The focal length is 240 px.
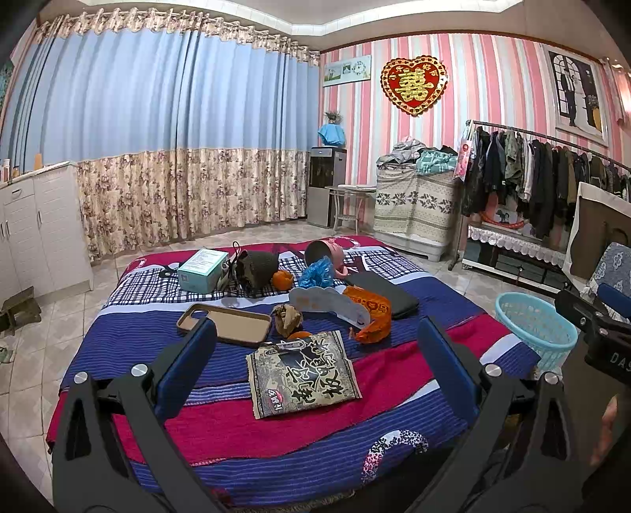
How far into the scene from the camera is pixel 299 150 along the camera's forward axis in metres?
3.022

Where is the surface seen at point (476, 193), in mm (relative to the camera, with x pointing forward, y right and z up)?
(1641, 1328, 471)

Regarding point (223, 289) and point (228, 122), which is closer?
point (223, 289)

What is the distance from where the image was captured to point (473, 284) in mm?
1644

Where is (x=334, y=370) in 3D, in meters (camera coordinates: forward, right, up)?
(0.254, 0.022, -0.135)

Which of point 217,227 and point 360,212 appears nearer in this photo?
point 217,227

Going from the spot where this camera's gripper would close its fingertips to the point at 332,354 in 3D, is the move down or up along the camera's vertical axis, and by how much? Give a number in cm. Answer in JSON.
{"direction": "down", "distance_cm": 8.8}

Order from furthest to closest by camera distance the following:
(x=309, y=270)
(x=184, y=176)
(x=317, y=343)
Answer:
1. (x=184, y=176)
2. (x=309, y=270)
3. (x=317, y=343)

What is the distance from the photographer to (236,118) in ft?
7.598

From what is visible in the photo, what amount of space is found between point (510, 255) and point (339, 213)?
2.036 m

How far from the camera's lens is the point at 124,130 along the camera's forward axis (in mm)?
1489

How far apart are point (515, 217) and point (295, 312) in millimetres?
2487

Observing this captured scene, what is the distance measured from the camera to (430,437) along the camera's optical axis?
17.9cm

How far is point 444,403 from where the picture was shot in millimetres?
223

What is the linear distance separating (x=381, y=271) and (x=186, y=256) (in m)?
0.493

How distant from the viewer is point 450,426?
191mm

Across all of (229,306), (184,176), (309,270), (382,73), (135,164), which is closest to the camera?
(229,306)

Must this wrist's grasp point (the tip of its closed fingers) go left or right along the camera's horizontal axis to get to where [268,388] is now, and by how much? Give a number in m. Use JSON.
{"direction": "left", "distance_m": 0.051}

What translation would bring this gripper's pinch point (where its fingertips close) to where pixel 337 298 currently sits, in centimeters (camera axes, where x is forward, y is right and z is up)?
(25.1, 3.6, -3.9)

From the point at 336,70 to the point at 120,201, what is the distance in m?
3.130

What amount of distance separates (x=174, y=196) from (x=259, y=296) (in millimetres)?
2186

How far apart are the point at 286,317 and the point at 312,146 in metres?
3.203

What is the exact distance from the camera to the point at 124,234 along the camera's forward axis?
179.1 cm

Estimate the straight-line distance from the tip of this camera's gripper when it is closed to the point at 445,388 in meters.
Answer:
0.078

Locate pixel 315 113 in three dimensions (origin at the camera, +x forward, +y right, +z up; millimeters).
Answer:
(3055, 5, 1952)

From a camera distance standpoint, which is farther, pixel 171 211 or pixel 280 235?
pixel 280 235

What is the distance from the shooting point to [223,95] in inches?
82.77
